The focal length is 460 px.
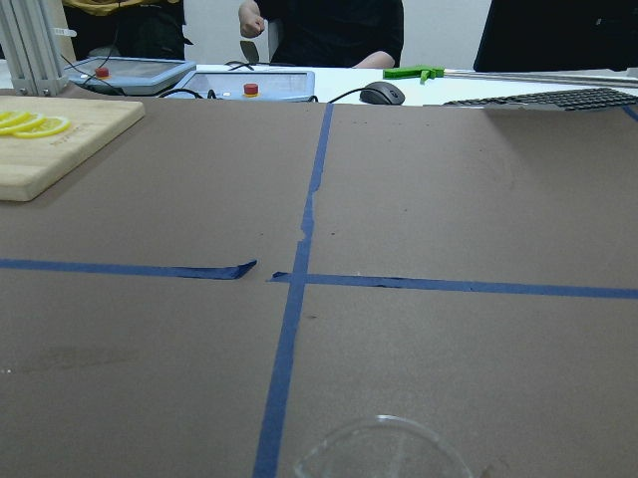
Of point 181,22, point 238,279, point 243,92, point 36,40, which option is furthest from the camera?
point 181,22

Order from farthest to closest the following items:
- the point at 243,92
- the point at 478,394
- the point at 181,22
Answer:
the point at 181,22 → the point at 243,92 → the point at 478,394

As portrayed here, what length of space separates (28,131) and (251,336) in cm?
37.5

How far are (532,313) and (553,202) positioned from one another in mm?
165

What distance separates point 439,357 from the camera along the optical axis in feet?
0.829

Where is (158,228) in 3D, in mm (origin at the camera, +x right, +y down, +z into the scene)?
(-126, -7, 359)

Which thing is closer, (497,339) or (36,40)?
(497,339)

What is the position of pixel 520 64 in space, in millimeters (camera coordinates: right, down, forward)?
(294, -254, 675)

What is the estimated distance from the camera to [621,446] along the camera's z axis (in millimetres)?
208

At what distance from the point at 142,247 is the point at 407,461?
0.235 meters

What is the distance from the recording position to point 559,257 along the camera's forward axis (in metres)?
0.336

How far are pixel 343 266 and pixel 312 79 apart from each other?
2.662ft

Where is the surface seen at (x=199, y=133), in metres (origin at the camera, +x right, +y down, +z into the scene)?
(-0.140, -0.120, 0.536)

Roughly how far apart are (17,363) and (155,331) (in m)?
0.070

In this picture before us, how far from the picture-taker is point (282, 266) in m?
0.321

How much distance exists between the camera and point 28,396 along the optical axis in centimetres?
22.5

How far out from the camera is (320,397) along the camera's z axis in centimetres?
22.8

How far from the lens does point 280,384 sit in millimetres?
235

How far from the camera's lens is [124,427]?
0.697ft

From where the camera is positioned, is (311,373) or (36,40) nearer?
(311,373)

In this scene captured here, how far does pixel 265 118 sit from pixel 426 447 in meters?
0.469

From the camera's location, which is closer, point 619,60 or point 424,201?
point 424,201

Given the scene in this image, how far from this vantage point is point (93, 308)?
0.923ft
